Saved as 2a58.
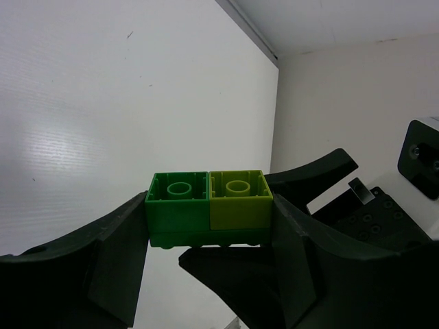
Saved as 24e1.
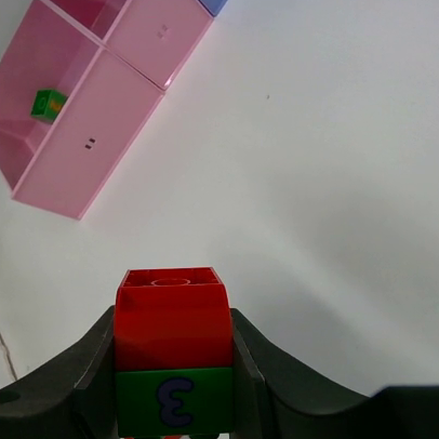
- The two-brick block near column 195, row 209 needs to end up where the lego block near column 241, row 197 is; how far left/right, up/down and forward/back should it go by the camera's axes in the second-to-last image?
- 0.9 inches to the right, 0.2 inches up, 0.0 inches forward
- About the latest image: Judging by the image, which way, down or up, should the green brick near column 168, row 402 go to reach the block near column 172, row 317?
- Up
